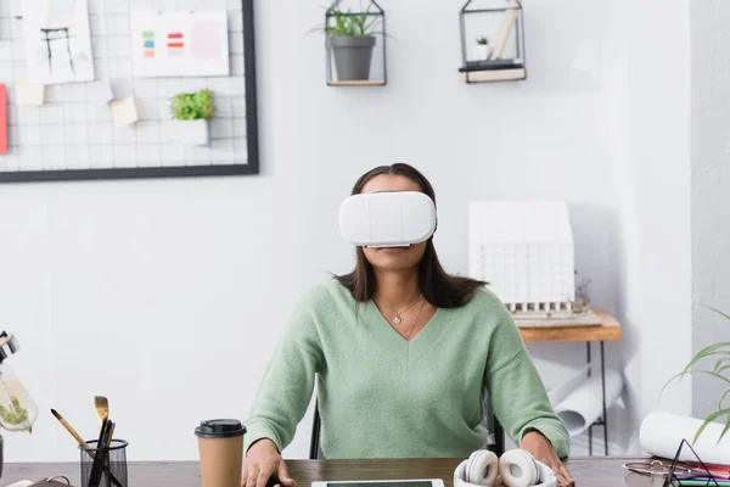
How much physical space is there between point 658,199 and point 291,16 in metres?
1.33

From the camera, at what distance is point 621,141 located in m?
2.94

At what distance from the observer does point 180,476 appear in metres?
1.66

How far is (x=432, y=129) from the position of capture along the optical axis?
123 inches

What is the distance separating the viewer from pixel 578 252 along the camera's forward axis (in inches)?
123

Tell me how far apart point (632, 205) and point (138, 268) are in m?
1.60

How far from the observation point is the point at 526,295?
9.37 ft

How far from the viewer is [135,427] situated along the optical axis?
3229 millimetres

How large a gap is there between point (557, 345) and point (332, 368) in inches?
54.3

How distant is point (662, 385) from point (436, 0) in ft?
4.58

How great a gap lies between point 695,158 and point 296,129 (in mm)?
1350

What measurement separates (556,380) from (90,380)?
5.10 feet

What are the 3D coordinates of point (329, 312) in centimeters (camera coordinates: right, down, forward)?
(-8, 14, 202)

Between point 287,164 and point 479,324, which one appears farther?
point 287,164

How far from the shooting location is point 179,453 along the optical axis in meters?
3.23

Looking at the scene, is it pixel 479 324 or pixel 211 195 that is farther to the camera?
pixel 211 195

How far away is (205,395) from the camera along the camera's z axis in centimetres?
322

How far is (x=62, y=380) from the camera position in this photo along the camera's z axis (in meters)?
3.22

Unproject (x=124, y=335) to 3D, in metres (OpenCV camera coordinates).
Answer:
(-0.80, 0.31, 3.21)

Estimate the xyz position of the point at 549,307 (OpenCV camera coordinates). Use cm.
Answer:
(55, 19, 288)

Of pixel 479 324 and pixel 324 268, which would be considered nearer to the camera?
pixel 479 324
